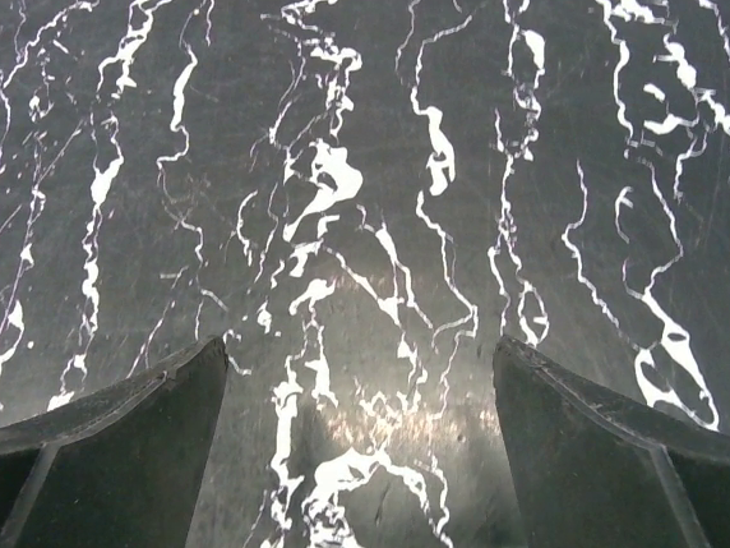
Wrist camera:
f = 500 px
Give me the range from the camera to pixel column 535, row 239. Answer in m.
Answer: Approximately 0.227m.
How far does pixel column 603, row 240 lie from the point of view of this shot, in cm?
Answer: Approximately 22.3cm.
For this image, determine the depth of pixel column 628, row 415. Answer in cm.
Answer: Approximately 8.7cm.
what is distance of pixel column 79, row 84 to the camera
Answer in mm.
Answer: Approximately 301mm.
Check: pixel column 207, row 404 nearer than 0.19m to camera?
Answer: Yep.
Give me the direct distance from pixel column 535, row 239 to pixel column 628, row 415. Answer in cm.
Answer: Approximately 14.9cm.
